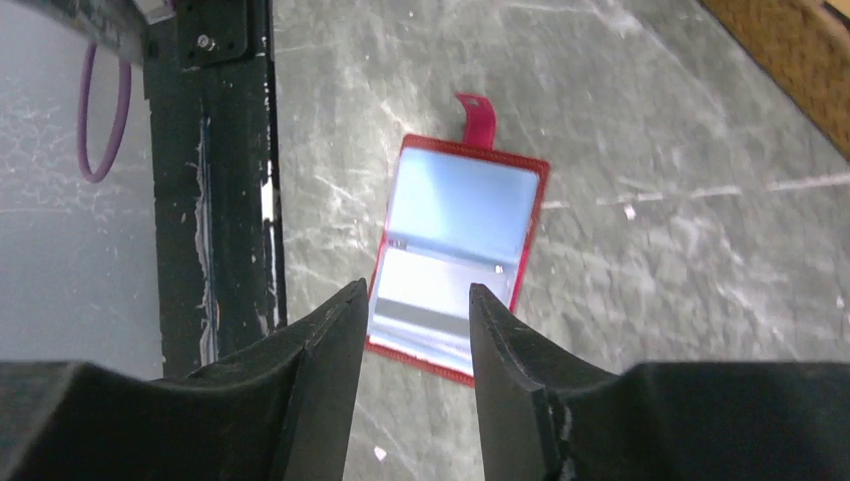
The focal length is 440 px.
- Quick check: is the red card holder near x=467, y=187 to the right of the end effector? Reply YES or NO.
- YES
- If the goal is alignment with the red cover near x=479, y=132, is the correct sideways move for the gripper right or left?
- right
